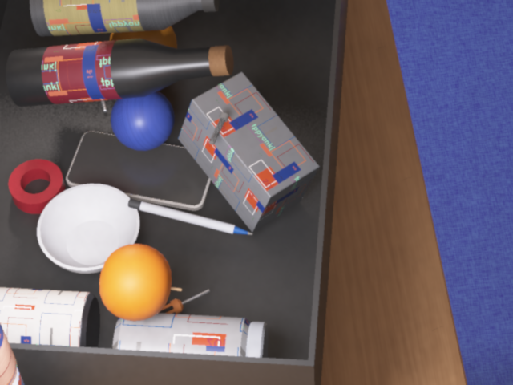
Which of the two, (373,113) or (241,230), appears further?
(373,113)

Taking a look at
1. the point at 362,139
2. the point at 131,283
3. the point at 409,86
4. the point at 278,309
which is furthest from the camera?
the point at 409,86

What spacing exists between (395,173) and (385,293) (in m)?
0.145

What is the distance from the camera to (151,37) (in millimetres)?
1491

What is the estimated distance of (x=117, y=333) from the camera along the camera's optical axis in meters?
1.298

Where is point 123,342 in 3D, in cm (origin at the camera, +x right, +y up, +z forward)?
(-12.3, -13.8, 129.1)

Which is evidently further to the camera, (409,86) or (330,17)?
(409,86)

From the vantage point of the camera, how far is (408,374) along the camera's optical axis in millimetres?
1343

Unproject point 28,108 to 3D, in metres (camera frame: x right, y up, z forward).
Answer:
(-0.251, 0.092, 1.541)

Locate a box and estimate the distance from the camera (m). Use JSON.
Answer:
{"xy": [248, 151], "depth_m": 1.375}

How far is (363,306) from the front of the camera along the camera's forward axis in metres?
1.387

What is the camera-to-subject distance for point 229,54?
1.410 m

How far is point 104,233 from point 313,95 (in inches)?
10.98

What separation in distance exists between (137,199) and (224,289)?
5.64 inches

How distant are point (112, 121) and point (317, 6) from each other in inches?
11.66

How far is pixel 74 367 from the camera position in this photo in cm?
120.8

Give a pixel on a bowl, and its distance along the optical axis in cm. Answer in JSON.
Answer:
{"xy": [86, 227], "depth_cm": 144.6}

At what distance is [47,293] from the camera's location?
133.2 cm

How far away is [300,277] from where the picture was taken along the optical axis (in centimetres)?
140.5
